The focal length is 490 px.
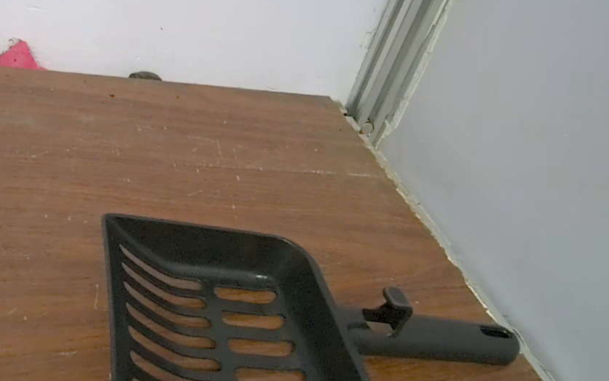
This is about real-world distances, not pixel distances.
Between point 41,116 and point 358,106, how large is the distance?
0.936ft

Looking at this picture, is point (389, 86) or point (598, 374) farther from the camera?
point (389, 86)

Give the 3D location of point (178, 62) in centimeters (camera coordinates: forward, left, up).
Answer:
(42.0, 10.8, 10.1)

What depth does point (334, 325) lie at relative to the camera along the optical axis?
0.237m

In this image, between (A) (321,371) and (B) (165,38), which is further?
(B) (165,38)

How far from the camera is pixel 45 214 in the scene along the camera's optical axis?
25.6 centimetres

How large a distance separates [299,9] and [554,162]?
0.703 ft

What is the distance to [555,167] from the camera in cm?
41.9

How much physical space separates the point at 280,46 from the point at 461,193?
0.641 ft

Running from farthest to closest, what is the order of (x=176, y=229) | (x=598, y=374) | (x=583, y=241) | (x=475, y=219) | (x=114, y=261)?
(x=475, y=219), (x=583, y=241), (x=598, y=374), (x=176, y=229), (x=114, y=261)

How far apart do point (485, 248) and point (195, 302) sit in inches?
11.03

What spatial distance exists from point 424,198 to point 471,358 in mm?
245

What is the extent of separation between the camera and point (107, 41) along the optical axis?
39.0 cm

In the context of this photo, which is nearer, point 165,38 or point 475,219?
point 165,38

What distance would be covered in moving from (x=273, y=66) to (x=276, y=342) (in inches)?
10.50

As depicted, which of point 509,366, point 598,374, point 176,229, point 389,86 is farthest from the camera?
point 389,86

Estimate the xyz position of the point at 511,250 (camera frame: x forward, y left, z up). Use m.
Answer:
(0.433, -0.146, -0.046)

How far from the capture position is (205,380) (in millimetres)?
211

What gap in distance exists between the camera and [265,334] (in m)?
0.247

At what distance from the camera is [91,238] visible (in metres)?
0.255

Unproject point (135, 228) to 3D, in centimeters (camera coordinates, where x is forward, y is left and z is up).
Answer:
(24.2, 8.7, -1.7)

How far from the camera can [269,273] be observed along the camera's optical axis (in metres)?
0.275

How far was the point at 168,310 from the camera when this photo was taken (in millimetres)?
234
